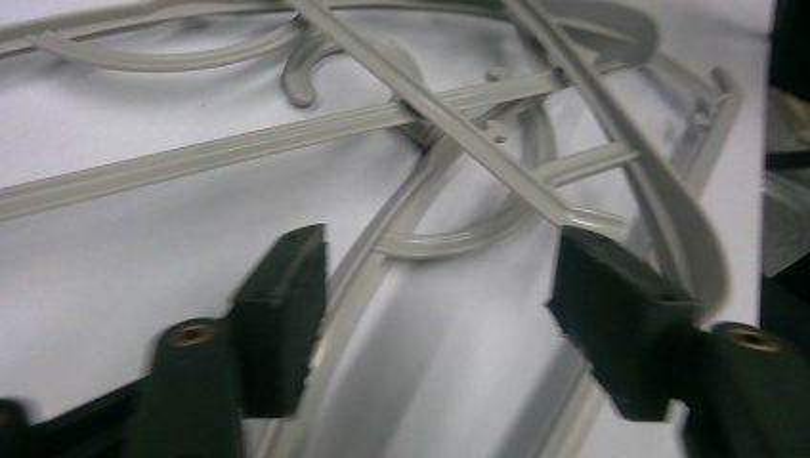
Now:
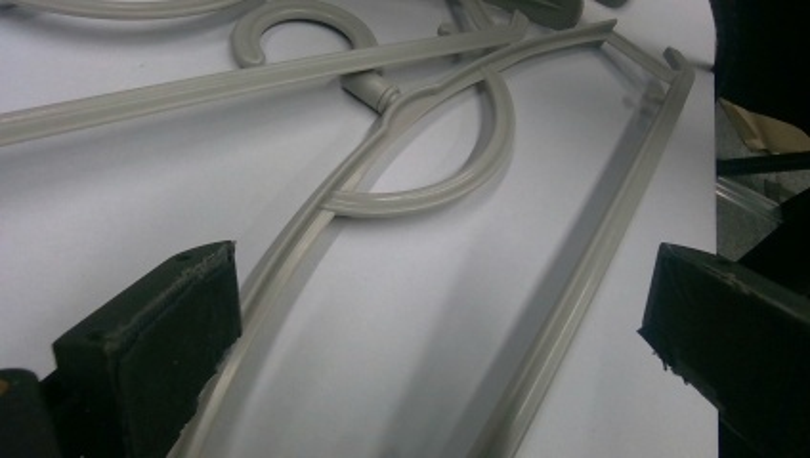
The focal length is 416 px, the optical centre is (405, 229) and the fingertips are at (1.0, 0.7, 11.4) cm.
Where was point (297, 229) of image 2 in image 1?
[354, 271]
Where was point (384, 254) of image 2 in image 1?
[430, 294]
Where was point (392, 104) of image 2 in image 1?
[438, 140]
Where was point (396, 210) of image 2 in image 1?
[442, 253]
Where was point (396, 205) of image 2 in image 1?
[442, 247]
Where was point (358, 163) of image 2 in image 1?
[407, 203]
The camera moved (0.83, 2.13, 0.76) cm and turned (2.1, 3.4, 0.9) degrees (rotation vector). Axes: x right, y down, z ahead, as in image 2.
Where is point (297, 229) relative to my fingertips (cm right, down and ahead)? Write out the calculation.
In image 1: (354, 271)
Lens distortion: small
With the camera's turn undone = (354, 271) rotated by (-2.1, -3.4, -0.9) degrees = (329, 288)
Disparity in y = 288 - 229 = 59 px
Pixels from centre = 288 - 229 = 59 px
Depth = (focal length × move down - pixels from centre × move ahead) / disparity = (416 × 2.13 - 59 × 0.76) / 59 = (886.08 - 44.84) / 59 = 841.24 / 59 = 14.3 cm
Right of the camera = (x - centre x) × depth / focal length = (297 - 405) × 14.3 / 416 = -3.7 cm
Down from the camera = (y - centre y) × depth / focal length = (229 - 229) × 14.3 / 416 = 0.0 cm
Offset = (right, down, depth) - fingertips = (-3.7, 0.0, 14.3) - (1.0, 0.7, 11.4) = (-4.7, -0.7, 2.9) cm
Between the fingers? no
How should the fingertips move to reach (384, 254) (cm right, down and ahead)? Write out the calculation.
In image 1: (430, 294)
Lens distortion: small
With the camera's turn undone = (430, 294) rotated by (-2.1, -3.4, -0.9) degrees = (407, 309)
Disparity in y = 309 - 254 = 55 px
Pixels from centre = 309 - 229 = 80 px
Depth = (focal length × move down - pixels from centre × move ahead) / disparity = (416 × 2.13 - 80 × 0.76) / 55 = (886.08 - 60.8) / 55 = 825.28 / 55 = 15.0 cm
Right of the camera = (x - centre x) × depth / focal length = (384 - 405) × 15.0 / 416 = -0.8 cm
Down from the camera = (y - centre y) × depth / focal length = (254 - 229) × 15.0 / 416 = 0.9 cm
Offset = (right, down, depth) - fingertips = (-0.8, 0.9, 15.0) - (1.0, 0.7, 11.4) = (-1.8, 0.2, 3.6) cm
Between the fingers? no
